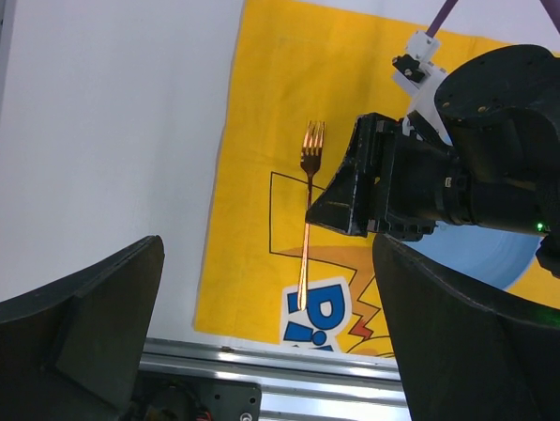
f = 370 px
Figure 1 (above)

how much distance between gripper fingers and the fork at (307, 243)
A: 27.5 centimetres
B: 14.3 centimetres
A

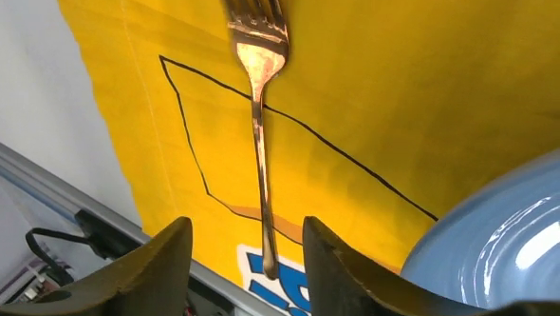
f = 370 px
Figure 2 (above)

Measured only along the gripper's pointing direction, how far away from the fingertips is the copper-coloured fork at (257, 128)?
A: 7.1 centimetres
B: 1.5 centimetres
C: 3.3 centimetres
C

